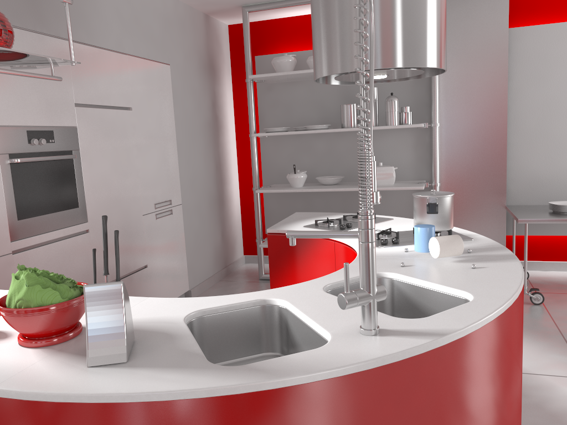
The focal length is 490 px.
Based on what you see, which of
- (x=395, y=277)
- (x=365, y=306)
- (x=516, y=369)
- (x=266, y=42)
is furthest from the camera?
(x=266, y=42)

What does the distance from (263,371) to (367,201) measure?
1.50ft

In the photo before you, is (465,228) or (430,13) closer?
(430,13)

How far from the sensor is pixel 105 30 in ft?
10.8

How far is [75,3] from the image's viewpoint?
3.01 m

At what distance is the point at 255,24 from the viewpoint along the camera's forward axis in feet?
16.8

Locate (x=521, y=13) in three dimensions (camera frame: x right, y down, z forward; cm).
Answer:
(213, -179, 440)

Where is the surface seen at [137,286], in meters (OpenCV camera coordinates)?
(-1.08, 0.55, 3.60)

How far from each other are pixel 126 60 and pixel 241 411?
3.08 meters

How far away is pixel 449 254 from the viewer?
1812mm

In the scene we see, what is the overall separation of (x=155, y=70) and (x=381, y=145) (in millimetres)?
2149

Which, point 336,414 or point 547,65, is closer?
point 336,414

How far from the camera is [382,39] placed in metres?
2.12

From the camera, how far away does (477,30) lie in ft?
13.8

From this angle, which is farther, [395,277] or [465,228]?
[465,228]

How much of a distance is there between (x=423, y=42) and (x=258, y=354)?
59.1 inches

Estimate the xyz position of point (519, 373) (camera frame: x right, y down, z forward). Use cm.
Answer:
(75, 51, 157)

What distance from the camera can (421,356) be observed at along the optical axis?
3.75 ft

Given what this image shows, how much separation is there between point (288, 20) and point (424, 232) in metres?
3.75

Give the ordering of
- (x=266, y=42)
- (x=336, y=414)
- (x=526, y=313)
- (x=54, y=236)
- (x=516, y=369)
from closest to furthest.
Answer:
(x=336, y=414), (x=516, y=369), (x=54, y=236), (x=526, y=313), (x=266, y=42)

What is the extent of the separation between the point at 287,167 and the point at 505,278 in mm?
3477

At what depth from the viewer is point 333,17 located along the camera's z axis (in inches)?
86.7

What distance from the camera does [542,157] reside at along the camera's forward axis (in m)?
4.26
